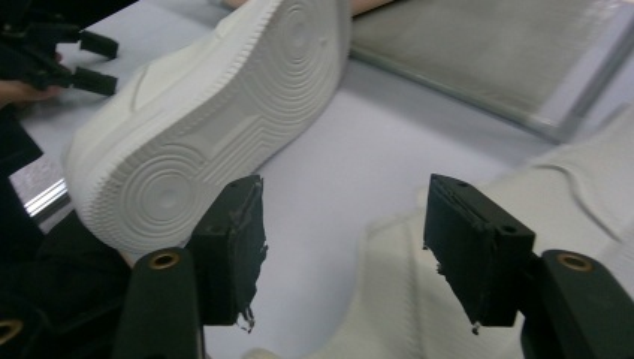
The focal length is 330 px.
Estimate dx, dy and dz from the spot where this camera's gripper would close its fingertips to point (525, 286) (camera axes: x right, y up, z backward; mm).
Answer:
(36, -17, 43)

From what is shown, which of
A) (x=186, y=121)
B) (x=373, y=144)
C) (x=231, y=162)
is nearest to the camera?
(x=186, y=121)

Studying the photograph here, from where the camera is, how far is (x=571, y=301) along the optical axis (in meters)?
0.056

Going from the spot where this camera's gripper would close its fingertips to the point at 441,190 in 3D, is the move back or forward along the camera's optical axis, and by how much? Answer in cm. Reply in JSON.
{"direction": "back", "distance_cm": 2.0}

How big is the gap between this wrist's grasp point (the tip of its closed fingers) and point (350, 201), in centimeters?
13.6

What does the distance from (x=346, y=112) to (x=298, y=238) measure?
131 mm

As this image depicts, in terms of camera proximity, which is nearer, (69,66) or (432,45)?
(432,45)

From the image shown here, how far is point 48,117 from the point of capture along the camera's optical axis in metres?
0.368

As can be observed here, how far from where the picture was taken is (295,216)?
247 millimetres

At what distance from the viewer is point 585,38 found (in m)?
0.313

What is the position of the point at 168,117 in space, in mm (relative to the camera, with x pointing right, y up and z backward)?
(-88, 37, -192)

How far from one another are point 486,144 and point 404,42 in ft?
0.509

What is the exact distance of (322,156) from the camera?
0.277m

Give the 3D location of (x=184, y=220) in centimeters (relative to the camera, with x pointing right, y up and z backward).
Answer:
(-9.1, -2.9, -22.4)

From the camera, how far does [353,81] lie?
12.89 inches

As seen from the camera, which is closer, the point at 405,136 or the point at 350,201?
the point at 350,201

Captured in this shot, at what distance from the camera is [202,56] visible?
22.3cm

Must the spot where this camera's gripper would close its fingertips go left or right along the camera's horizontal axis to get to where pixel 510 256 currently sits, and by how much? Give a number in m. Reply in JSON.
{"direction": "right", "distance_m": 0.033}

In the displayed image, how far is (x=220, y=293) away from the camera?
7.1 centimetres

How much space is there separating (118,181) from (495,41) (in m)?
0.360

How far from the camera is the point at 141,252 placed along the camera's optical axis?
0.212m

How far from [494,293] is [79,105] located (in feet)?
1.474

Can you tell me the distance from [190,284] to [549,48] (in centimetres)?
38.3

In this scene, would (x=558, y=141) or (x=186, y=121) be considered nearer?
(x=186, y=121)

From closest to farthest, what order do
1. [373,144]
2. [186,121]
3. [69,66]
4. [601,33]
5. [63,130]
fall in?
[186,121] < [373,144] < [601,33] < [63,130] < [69,66]

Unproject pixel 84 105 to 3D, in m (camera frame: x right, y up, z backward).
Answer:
(-0.268, 0.085, -0.372)

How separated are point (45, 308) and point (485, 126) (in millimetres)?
414
